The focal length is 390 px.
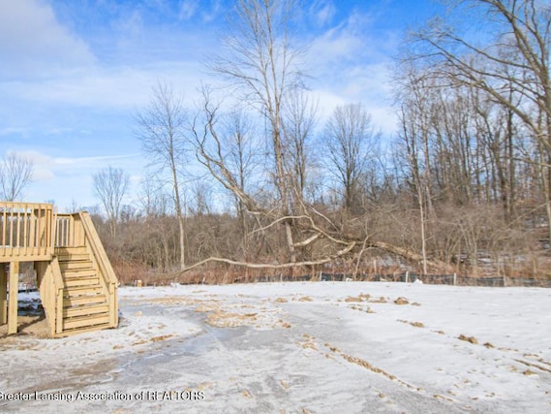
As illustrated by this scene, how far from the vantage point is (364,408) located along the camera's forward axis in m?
3.79

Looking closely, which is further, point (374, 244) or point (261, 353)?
point (374, 244)

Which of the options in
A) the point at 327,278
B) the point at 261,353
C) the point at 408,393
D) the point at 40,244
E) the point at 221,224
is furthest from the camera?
the point at 221,224

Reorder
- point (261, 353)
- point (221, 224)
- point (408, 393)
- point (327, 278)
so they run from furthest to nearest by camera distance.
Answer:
point (221, 224)
point (327, 278)
point (261, 353)
point (408, 393)

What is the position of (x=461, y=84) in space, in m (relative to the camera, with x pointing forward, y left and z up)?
(17.25, -8.11, 5.32)

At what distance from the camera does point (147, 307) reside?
35.3 ft

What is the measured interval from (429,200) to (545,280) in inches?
278

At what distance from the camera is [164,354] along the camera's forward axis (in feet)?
19.6

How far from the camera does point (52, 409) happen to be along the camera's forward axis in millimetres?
3855

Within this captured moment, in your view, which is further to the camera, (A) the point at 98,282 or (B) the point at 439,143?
(B) the point at 439,143

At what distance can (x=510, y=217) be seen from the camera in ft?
71.9

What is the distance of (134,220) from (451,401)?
35.5 meters

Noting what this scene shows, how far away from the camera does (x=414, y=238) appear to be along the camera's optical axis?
18.5 meters

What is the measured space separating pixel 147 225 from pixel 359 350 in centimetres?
2707

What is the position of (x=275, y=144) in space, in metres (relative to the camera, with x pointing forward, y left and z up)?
(21.14, 0.00, 3.32)

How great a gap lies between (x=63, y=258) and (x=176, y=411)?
6.24 metres

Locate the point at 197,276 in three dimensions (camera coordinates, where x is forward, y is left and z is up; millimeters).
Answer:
(19001, 3784, -3364)

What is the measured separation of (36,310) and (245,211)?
59.1ft

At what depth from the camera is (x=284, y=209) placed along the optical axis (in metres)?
19.5

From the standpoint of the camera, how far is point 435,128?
29343 mm

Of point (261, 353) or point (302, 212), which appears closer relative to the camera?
point (261, 353)

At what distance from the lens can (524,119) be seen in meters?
17.0

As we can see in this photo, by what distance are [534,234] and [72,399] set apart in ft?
64.4
